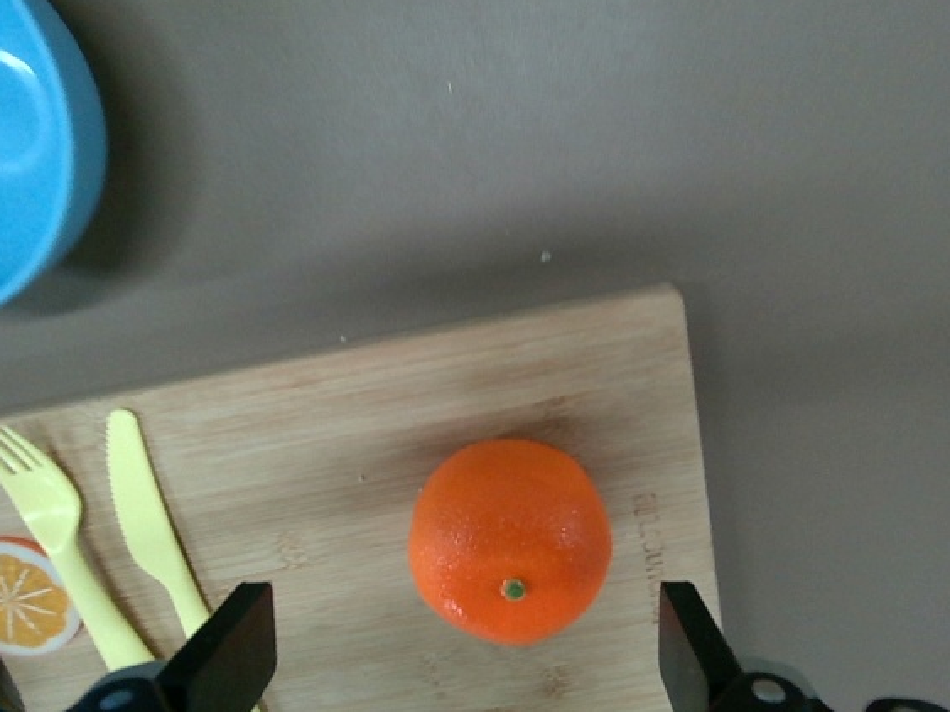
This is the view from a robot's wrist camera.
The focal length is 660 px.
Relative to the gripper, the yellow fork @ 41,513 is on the left.
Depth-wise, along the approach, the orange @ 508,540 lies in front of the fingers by fifty-five millimetres.
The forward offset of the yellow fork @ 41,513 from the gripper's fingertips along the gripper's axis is one hundred one millimetres.
